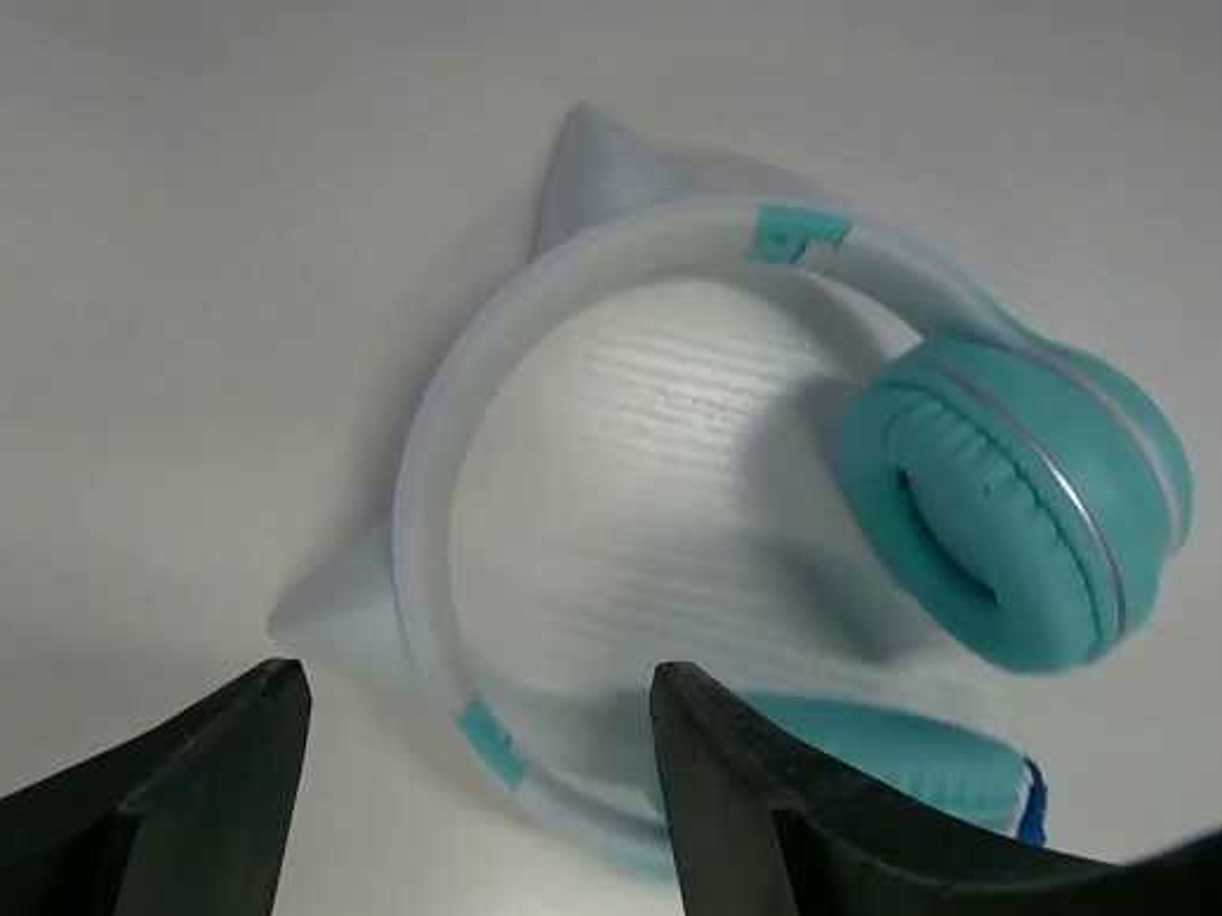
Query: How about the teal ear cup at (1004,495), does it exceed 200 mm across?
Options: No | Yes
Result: No
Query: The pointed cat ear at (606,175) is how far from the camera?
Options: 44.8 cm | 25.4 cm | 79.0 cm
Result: 25.4 cm
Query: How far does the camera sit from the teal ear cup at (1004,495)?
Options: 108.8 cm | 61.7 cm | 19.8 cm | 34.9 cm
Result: 19.8 cm
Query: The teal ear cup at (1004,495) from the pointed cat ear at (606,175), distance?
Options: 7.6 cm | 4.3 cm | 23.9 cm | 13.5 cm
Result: 13.5 cm
